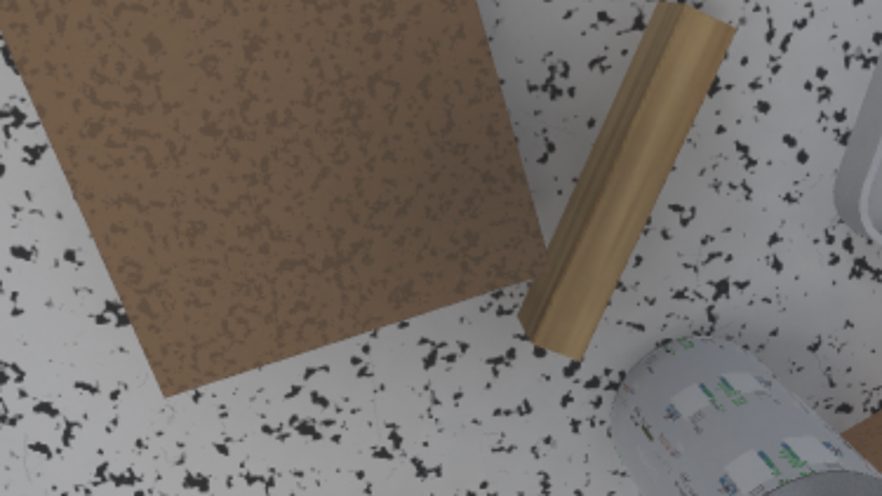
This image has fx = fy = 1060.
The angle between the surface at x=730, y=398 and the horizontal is 90°.
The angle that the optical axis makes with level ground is 74°.
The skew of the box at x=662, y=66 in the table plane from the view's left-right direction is 67°.
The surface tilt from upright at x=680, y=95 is 90°.
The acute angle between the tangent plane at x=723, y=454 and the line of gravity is 0°.
